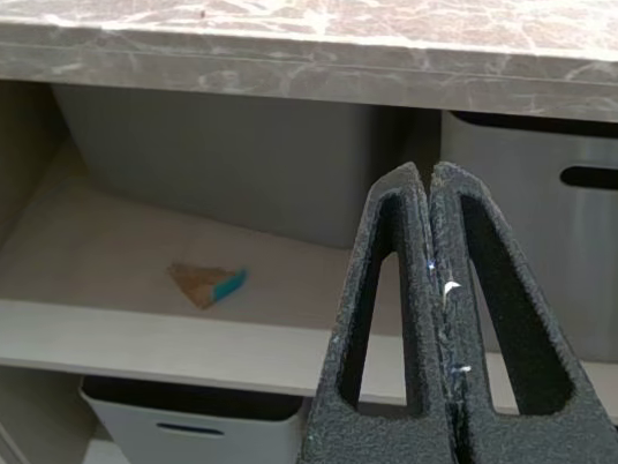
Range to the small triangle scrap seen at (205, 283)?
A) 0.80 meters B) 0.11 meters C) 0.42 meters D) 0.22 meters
A
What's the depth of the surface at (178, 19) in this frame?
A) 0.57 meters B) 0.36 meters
B
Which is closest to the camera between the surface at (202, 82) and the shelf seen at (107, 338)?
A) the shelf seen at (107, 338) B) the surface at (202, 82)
B
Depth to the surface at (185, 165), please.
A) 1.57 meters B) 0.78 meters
B
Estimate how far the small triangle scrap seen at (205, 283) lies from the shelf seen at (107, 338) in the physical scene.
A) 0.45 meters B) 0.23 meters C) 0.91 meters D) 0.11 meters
D
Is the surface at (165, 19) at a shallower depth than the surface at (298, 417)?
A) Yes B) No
A
